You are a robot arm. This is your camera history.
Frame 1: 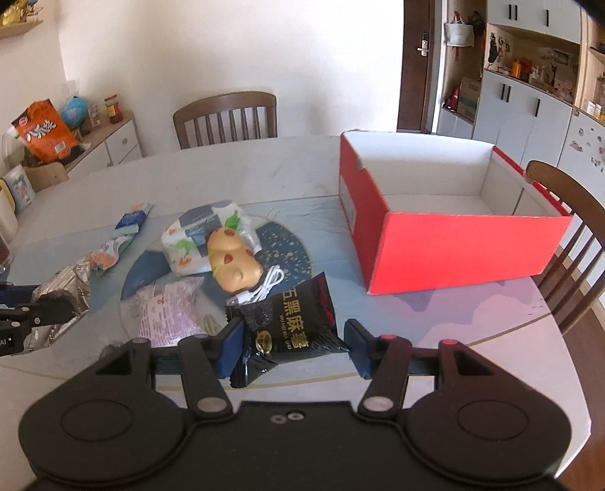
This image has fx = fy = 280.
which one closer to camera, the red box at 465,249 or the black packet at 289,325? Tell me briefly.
Going with the black packet.
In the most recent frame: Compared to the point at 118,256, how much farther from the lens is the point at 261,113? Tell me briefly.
Estimated 77.8 cm.
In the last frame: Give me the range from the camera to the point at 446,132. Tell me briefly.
About 243.4 cm from the camera.
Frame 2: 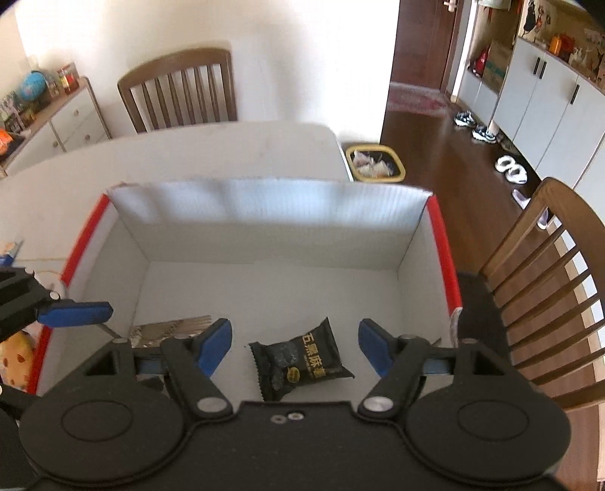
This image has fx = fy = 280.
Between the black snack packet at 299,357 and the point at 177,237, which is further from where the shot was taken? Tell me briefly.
That's the point at 177,237.
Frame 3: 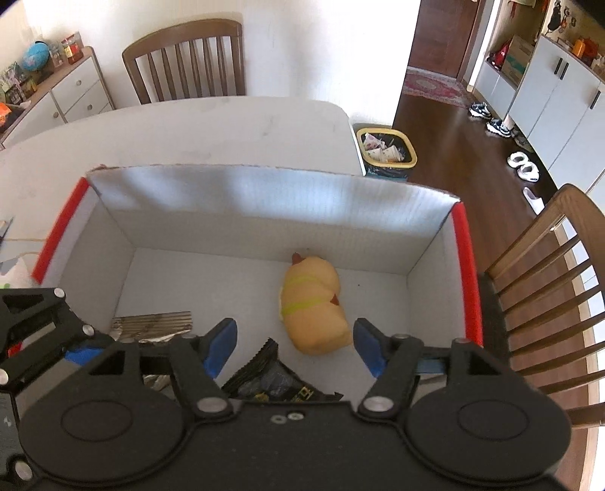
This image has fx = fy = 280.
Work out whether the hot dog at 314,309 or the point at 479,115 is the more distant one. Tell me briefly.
The point at 479,115, by depth.
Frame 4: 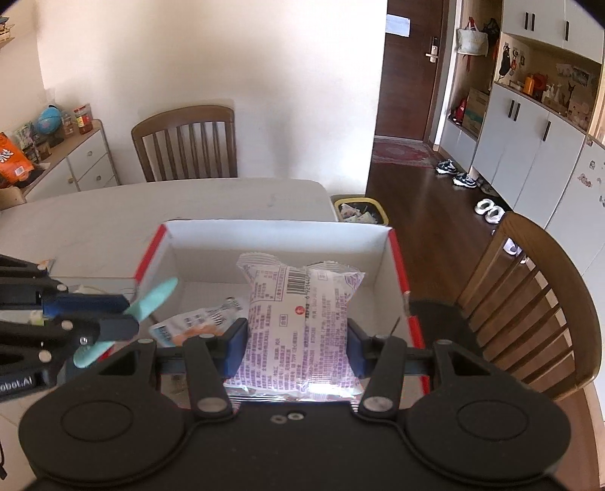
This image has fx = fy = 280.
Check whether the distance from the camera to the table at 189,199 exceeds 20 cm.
yes
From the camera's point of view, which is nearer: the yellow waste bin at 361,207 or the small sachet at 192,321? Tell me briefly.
The small sachet, I think.
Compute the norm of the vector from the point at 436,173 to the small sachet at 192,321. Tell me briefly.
Looks like 248.2 cm.
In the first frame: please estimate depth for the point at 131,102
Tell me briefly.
Close to 100.3 cm.
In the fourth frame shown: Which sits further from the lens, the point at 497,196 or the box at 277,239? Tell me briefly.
That's the point at 497,196.
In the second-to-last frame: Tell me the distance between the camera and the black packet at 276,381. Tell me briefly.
Looks like 17.5 cm.
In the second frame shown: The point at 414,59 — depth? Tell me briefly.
Its depth is about 199.6 cm.
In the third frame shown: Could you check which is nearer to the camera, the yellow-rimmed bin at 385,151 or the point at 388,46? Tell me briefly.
The point at 388,46 is closer.
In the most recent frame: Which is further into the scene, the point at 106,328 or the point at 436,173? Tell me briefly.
Farther: the point at 436,173
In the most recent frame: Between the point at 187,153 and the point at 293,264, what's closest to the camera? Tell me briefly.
It's the point at 293,264.
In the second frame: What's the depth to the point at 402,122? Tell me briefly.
183.8 cm, roughly.
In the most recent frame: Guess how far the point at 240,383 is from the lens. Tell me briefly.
I'd estimate 11.8 cm.
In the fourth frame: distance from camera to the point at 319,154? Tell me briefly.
About 121.2 cm from the camera.
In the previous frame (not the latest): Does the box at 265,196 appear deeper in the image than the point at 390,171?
no
